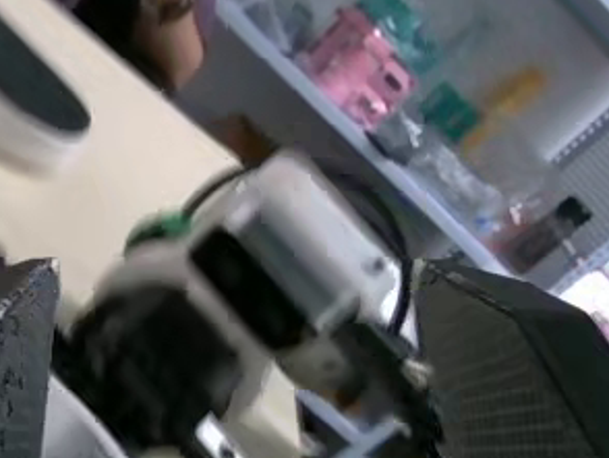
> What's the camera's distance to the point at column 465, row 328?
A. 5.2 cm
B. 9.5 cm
B. 9.5 cm
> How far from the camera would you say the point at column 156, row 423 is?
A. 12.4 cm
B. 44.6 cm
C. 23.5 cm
C. 23.5 cm
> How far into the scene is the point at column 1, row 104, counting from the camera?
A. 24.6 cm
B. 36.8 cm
B. 36.8 cm
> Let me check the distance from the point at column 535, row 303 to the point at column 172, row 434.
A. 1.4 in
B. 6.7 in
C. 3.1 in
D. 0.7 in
B. 6.7 in
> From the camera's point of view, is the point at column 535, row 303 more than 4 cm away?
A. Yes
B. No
A. Yes
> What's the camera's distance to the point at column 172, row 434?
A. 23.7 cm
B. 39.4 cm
A. 23.7 cm
